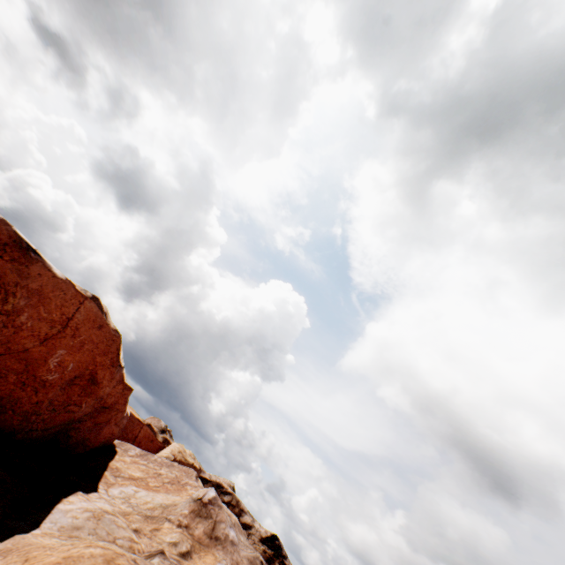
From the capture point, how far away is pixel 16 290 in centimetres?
1256

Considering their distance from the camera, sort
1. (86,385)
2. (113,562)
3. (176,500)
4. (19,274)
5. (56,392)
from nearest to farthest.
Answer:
1. (113,562)
2. (19,274)
3. (56,392)
4. (86,385)
5. (176,500)

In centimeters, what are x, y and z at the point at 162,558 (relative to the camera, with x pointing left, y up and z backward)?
(569, -1311, -1343)

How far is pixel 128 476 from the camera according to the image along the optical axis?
2383cm

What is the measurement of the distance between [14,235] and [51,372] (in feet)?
27.6

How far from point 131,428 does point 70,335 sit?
1147 inches

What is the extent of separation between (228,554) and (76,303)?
17.8 m

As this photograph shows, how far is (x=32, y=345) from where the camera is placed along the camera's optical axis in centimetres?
1448

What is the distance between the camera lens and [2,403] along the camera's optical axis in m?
15.4

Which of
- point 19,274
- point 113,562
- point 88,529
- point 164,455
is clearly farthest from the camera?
point 164,455

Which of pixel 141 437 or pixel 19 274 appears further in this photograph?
pixel 141 437

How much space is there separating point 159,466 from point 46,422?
40.8ft

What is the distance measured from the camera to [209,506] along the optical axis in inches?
784

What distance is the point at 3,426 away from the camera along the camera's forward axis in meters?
16.3

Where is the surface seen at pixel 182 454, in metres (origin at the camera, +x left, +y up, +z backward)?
(15.42, -26.42, -43.47)

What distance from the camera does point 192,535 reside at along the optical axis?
1778 centimetres

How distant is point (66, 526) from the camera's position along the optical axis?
12648mm

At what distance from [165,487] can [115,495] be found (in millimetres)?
4887

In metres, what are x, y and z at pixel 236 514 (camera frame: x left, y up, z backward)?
(7.61, -38.04, -46.38)

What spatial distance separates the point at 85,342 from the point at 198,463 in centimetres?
4088

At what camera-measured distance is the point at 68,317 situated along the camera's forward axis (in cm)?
1522
